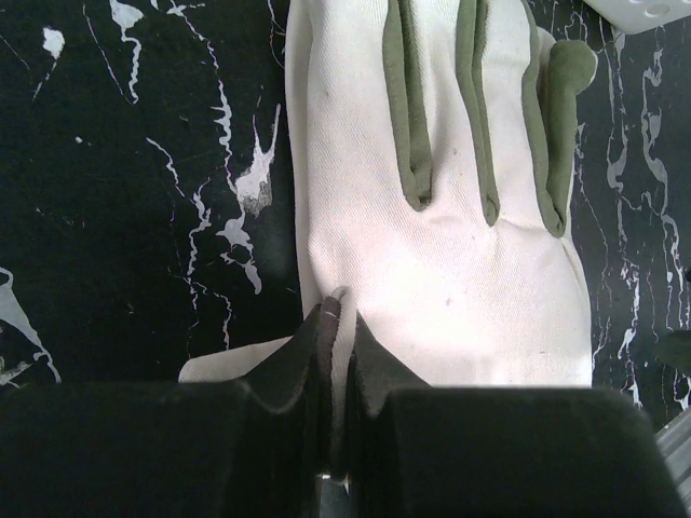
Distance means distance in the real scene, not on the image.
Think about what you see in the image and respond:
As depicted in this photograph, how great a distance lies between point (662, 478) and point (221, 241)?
4.96 inches

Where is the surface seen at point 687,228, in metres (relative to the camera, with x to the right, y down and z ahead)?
(0.236, -0.023, 0.282)

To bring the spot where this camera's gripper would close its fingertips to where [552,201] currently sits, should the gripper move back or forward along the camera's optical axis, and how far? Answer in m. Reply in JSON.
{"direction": "forward", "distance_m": 0.029}

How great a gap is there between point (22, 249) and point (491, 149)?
15.5 cm

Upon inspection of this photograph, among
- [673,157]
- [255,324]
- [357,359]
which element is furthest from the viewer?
[673,157]

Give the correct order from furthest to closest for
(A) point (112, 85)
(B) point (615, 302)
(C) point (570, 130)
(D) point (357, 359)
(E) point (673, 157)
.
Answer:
(E) point (673, 157) → (B) point (615, 302) → (C) point (570, 130) → (A) point (112, 85) → (D) point (357, 359)

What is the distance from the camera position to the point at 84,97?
118 mm

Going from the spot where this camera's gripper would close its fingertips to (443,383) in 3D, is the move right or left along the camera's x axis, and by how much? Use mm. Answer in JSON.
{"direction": "right", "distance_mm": 44}

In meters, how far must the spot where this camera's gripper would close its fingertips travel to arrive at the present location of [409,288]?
0.03

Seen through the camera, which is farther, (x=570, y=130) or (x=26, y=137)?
(x=570, y=130)

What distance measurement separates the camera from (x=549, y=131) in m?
0.17

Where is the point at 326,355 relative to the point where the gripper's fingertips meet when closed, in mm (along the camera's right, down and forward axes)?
(-2, 5, -41)

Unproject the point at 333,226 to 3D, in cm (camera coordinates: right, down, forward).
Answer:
(-0.1, -1.2, 14.1)

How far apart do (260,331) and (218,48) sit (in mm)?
94

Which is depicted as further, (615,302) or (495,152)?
(615,302)

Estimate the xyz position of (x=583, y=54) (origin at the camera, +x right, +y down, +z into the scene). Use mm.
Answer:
(98, -83, 167)

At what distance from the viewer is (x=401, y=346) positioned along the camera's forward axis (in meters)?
0.16

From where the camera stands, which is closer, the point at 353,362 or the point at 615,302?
the point at 353,362

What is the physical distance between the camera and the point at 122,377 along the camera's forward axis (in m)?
0.13

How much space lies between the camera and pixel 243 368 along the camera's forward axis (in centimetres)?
13.6

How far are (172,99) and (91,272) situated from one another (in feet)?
0.19

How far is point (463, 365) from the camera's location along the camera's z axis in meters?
0.18

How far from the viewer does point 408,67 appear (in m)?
0.14

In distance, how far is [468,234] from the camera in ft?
0.51

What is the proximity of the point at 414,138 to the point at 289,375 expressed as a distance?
3.75 inches

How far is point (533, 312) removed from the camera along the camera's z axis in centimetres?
18.3

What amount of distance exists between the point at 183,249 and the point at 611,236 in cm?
23.3
